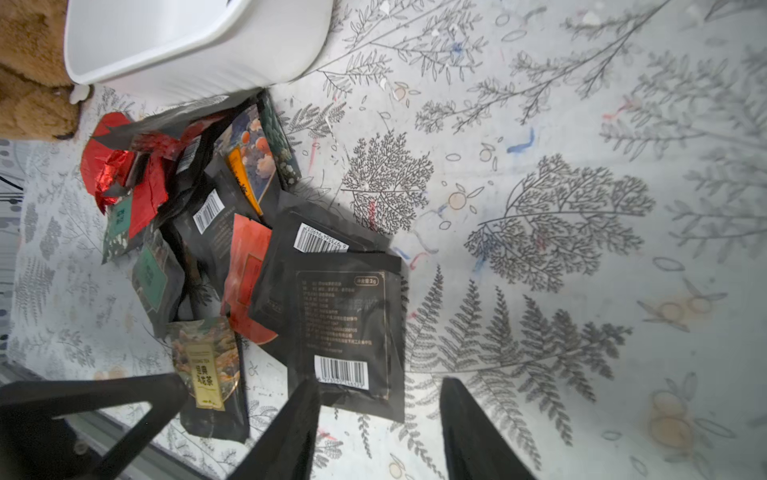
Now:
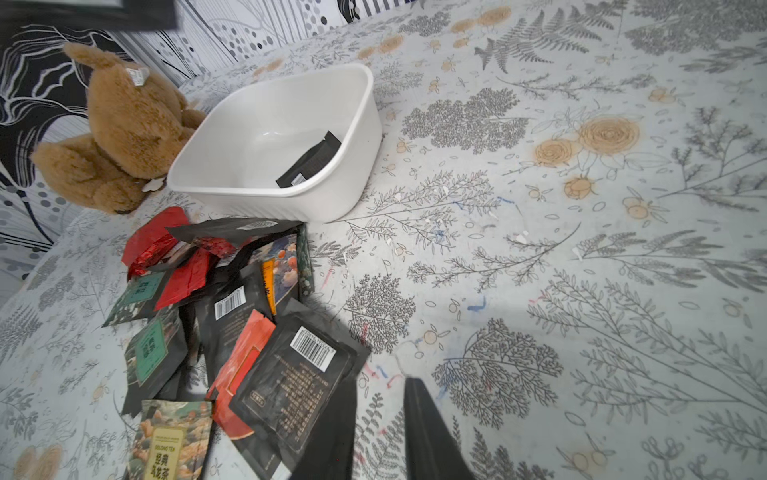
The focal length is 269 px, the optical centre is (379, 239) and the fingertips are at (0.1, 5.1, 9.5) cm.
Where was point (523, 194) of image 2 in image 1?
out of view
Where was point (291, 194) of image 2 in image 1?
[215, 35]
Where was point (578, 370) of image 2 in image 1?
[679, 201]
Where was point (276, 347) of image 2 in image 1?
[278, 251]
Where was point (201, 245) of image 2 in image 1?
[143, 149]
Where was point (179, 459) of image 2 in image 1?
[216, 368]
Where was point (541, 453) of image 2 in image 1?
[615, 309]
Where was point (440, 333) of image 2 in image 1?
[470, 192]
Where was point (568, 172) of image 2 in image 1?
out of view
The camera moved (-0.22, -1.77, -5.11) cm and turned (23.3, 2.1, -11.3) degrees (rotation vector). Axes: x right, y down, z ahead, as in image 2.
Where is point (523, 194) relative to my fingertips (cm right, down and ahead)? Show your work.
In image 1: out of view, so can't triangulate
Depth by eye: about 21.9 cm
Right of the camera: about 11.7 cm
Down from the camera: about -3.4 cm
Offset = (right, down, depth) - fingertips = (11.7, -3.4, 21.9) - (0.1, 5.1, 9.5) = (11.6, -8.5, 12.4) cm
Is that point where the fingertips would close? no
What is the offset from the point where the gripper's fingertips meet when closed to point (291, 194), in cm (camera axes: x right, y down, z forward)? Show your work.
In image 1: (215, 35)
Lens distortion: small, but non-square pixels can throw off triangulation
Depth by eye: about 21.8 cm
Right of the camera: about -7.2 cm
Down from the camera: about -3.5 cm
Offset = (right, down, depth) - fingertips = (-7.2, -3.5, 21.8) - (0.1, 5.1, 9.5) = (-7.3, -8.6, 12.3) cm
Is that point where the fingertips would close? no
